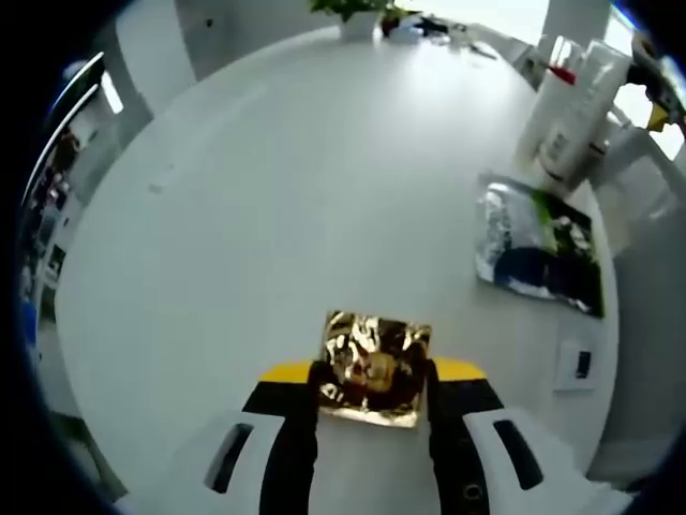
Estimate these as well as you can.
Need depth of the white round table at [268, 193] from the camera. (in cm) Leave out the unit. 17.8
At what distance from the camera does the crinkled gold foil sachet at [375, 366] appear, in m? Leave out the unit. 0.118
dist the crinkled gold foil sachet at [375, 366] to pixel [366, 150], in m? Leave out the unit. 0.182
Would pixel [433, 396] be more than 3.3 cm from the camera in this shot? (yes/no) Yes.
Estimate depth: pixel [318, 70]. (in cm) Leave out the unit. 32.9
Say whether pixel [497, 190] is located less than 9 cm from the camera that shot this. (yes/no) No.
